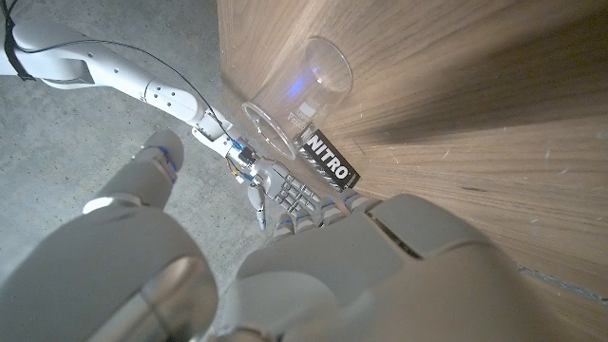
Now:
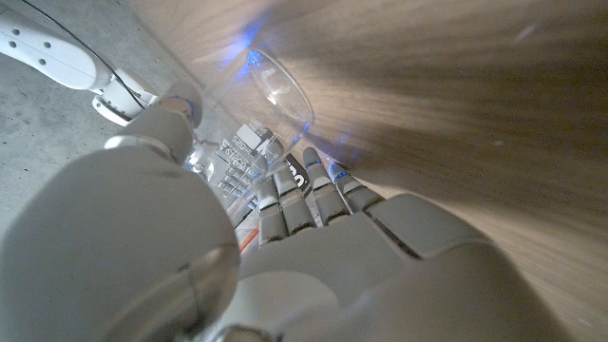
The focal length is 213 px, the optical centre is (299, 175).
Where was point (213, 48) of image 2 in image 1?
[274, 57]
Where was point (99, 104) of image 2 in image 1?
[195, 131]
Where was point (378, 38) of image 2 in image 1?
out of view
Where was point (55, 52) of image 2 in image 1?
[177, 97]
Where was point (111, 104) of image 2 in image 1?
[203, 130]
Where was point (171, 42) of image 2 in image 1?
[245, 81]
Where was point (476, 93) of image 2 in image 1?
out of view
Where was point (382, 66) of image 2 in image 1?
out of view
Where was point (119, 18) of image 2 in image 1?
[209, 91]
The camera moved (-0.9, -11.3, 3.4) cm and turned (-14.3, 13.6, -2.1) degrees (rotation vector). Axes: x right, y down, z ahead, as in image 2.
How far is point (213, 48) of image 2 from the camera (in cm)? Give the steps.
Same point in image 1: (274, 57)
Lens distortion: small, but non-square pixels can throw off triangulation
Depth by eye ≈ 20.5 cm
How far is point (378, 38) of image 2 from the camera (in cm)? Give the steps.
Same point in image 1: out of view, so can't triangulate
Depth by eye ≈ 6.7 cm
